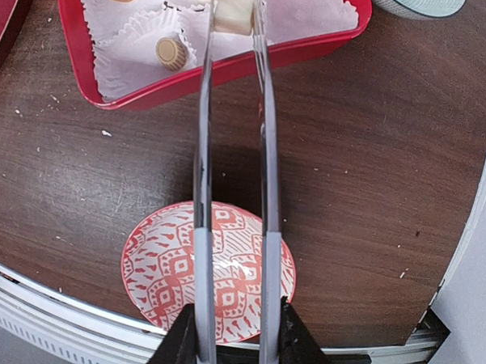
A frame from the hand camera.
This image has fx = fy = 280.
Since the red box at pixel (288, 52) won't move, the red patterned bowl at pixel (158, 250) must go to the right in the image to meet it.
Gripper direction (vertical, image) to get away from the red box at pixel (288, 52): down.
The way the red patterned bowl at pixel (158, 250) must go, vertically in the frame, to land at the red box at pixel (288, 52) is up.
